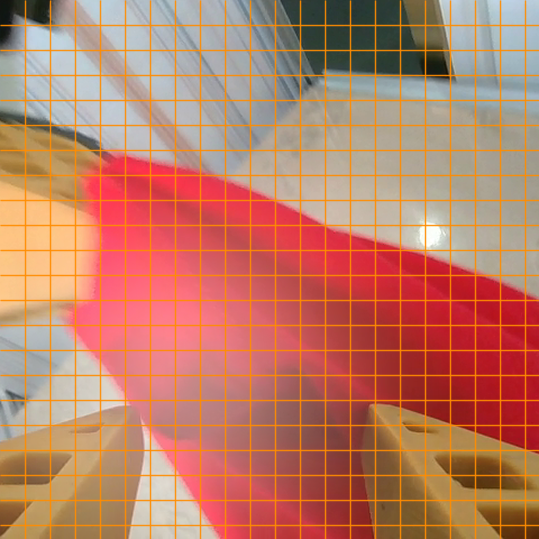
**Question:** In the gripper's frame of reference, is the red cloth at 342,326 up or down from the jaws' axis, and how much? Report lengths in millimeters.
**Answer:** up: 18 millimetres

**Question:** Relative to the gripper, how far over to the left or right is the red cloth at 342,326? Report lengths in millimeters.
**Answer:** right: 19 millimetres

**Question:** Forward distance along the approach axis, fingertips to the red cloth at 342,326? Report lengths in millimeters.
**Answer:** 12 millimetres

